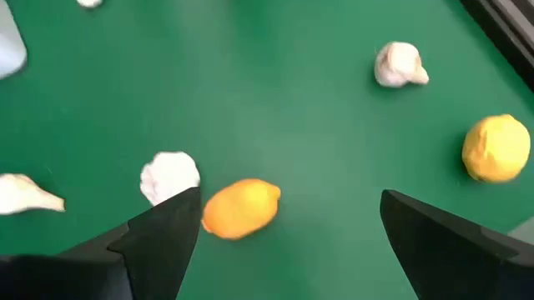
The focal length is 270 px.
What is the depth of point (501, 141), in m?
0.251
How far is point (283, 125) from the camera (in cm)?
30.7
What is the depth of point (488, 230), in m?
0.071
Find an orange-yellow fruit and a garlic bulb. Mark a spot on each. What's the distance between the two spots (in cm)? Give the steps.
Orange-yellow fruit: at (240, 209), depth ≈ 24.3 cm
Garlic bulb: at (171, 177), depth ≈ 25.8 cm
Gap across the image ≈ 7.3 cm
Depth gap = 25.8 - 24.3 = 1.5 cm
Distance = sqrt(gap across the image^2 + depth gap^2) = sqrt(7.3^2 + 1.5^2) = 7.5 cm
